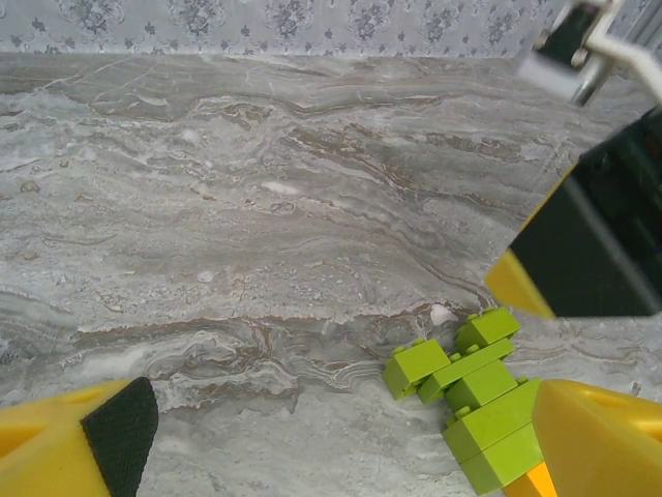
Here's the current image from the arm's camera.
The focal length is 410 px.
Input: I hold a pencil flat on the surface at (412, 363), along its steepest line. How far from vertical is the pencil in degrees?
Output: 85°
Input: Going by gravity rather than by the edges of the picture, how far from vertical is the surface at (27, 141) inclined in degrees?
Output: 90°
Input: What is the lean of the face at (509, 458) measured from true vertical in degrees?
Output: 89°
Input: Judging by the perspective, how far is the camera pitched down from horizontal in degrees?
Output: 49°
